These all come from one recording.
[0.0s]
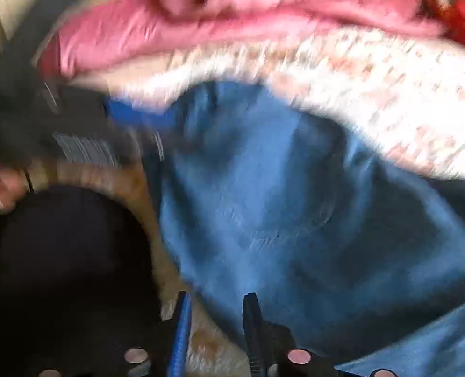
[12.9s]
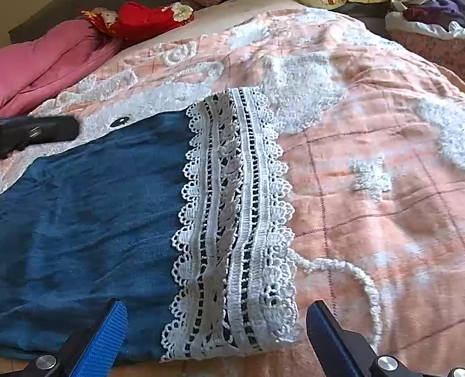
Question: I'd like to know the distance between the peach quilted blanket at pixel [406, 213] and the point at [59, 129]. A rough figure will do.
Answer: 9 in

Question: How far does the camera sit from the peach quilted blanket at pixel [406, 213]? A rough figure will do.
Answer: Estimated at 6 in.

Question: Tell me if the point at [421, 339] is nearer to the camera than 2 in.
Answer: no

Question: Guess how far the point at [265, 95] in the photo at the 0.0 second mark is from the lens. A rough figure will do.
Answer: About 9 in.

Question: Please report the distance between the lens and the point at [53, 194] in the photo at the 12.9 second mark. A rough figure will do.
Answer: The camera is 9 in from the point at [53, 194] in the photo at the 12.9 second mark.

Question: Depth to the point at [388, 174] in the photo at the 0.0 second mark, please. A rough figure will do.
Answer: Depth: 7 in.

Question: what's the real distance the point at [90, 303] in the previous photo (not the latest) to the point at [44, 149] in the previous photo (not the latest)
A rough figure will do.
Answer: roughly 5 in

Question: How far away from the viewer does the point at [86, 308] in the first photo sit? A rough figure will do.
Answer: The camera is 6 in from the point at [86, 308] in the first photo.

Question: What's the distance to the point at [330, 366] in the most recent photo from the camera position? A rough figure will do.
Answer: It's 3 in away.

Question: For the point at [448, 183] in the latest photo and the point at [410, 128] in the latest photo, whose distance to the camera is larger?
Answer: The point at [410, 128] in the latest photo sits farther back.

